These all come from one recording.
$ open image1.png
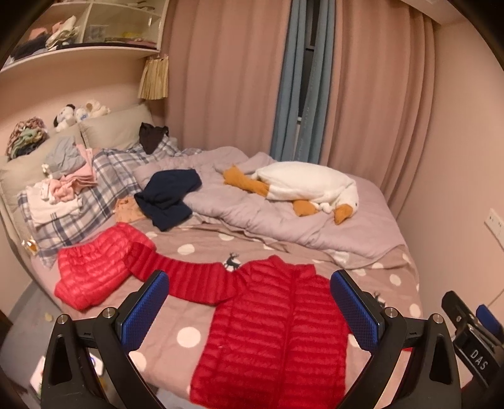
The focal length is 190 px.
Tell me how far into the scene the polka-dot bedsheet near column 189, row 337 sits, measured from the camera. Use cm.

45.8 cm

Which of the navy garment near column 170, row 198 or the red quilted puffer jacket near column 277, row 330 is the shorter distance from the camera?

the red quilted puffer jacket

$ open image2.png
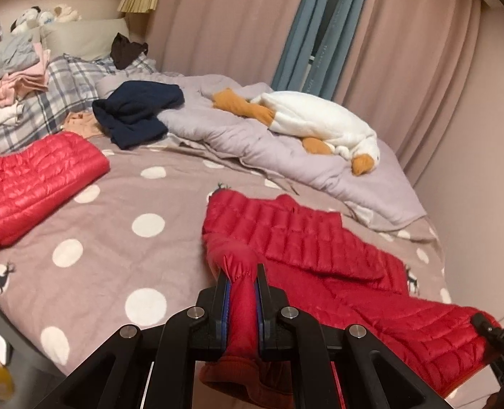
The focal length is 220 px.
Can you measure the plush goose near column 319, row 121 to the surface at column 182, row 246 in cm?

66.9 cm

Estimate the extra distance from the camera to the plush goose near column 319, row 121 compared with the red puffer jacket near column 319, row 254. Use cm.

37.2 cm

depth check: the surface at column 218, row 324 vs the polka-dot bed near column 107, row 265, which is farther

the polka-dot bed near column 107, row 265

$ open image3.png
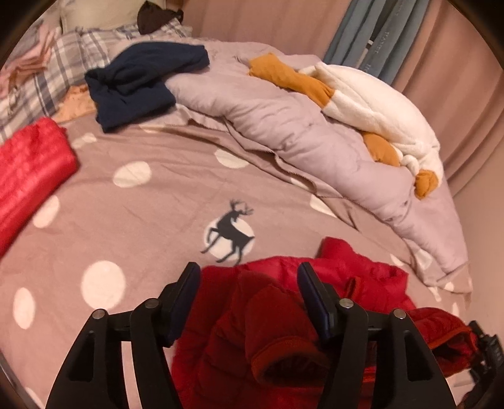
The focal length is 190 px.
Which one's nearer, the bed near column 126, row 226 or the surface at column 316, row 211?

the bed near column 126, row 226

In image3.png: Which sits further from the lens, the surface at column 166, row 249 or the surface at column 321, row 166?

the surface at column 321, row 166

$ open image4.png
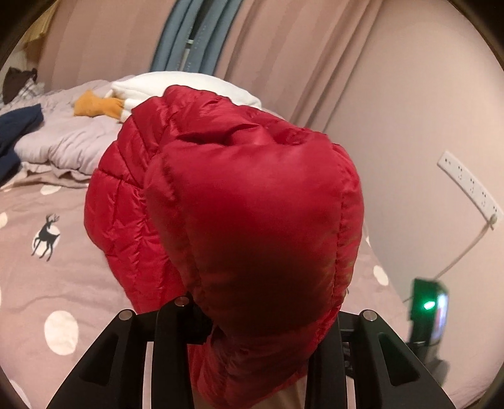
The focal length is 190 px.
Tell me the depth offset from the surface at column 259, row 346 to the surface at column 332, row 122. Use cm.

120.2 cm

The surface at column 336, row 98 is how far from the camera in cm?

111.2 cm

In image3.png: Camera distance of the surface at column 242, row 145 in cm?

36.2 cm

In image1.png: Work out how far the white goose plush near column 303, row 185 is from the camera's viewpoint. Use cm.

91.9 cm

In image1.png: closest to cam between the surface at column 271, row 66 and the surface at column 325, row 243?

the surface at column 325, row 243

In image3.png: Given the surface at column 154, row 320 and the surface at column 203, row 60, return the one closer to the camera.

the surface at column 154, row 320

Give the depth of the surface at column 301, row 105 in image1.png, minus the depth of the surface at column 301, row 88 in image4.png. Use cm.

22.2 cm

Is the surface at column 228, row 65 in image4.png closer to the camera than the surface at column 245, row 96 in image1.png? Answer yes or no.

yes

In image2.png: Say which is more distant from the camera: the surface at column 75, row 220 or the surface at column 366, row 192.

the surface at column 366, row 192

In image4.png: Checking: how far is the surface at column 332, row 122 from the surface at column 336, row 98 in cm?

20.6 cm

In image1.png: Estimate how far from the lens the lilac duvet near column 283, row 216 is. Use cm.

86.1 cm

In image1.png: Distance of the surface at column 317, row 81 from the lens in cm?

107.9 cm

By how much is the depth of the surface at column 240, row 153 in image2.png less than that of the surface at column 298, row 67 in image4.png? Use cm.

27.0 cm

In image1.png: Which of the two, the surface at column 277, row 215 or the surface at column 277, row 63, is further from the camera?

the surface at column 277, row 63

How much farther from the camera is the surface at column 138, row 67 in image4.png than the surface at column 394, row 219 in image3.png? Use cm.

42.5 cm

